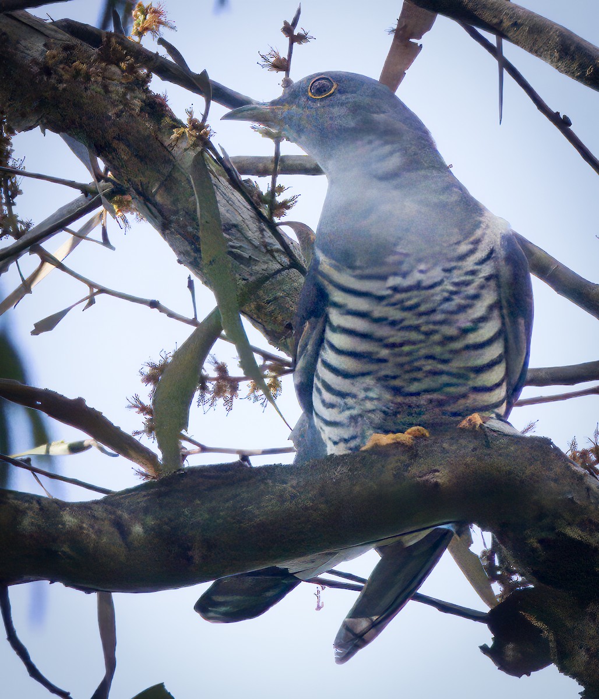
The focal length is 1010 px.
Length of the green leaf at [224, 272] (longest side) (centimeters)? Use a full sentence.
The actual length of the green leaf at [224, 272] is close to 10.3 cm.

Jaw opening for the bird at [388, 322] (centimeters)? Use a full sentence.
The physical width of the bird at [388, 322] comes out to 9.3 cm.

